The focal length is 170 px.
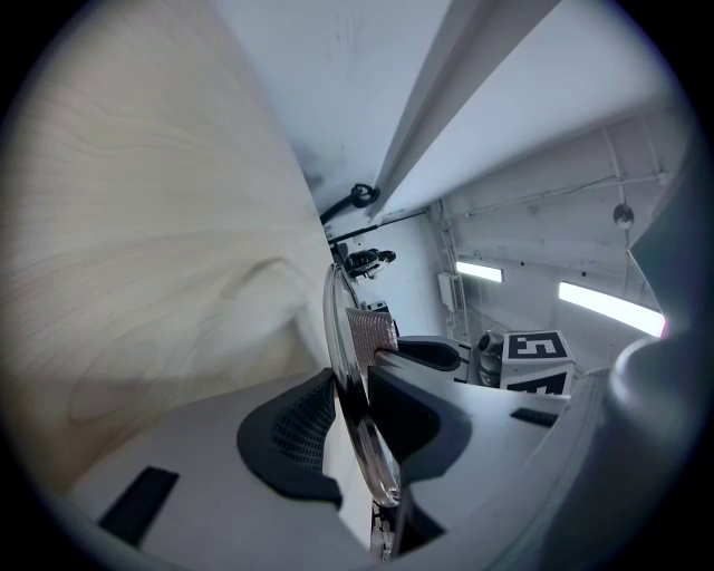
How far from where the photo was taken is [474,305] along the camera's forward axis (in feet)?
12.135

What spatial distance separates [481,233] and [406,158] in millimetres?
2564

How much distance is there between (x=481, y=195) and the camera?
2.294 meters

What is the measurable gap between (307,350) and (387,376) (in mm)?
135

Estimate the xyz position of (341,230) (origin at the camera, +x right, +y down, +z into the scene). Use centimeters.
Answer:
(-28.9, -119.2, 374.4)

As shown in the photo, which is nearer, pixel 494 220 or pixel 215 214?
pixel 215 214

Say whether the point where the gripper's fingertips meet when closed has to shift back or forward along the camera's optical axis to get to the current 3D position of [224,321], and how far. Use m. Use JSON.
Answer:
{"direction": "back", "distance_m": 0.022}

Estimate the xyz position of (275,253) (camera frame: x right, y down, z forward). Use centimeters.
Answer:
(-9.5, -3.4, 19.0)

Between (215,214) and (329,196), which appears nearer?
(215,214)

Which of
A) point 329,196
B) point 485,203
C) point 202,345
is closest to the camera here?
point 202,345

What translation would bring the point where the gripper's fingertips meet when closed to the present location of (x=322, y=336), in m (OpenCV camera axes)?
(-0.060, 0.036, 0.159)

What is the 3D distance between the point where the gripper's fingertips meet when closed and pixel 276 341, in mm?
81

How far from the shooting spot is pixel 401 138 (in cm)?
93.4

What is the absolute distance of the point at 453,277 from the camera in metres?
3.736

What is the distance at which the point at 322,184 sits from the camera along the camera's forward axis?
1344mm

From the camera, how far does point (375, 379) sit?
8.9 cm

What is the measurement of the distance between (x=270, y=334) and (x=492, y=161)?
94.23 inches

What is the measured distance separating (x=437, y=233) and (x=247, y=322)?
4.798 meters

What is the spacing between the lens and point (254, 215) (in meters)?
0.163

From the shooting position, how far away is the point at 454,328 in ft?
14.219

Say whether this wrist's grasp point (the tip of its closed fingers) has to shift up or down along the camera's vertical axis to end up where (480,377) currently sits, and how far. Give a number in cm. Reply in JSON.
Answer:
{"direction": "down", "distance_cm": 3.7}

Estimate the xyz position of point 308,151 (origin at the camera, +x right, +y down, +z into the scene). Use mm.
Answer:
(-264, -754, 806)

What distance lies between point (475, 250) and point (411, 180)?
258.0 centimetres

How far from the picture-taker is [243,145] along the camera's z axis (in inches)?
6.30

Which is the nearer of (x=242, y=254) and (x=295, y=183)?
(x=242, y=254)

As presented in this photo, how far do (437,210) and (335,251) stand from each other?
3438mm

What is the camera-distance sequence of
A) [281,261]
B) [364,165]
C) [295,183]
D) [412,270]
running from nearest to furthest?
1. [281,261]
2. [295,183]
3. [364,165]
4. [412,270]
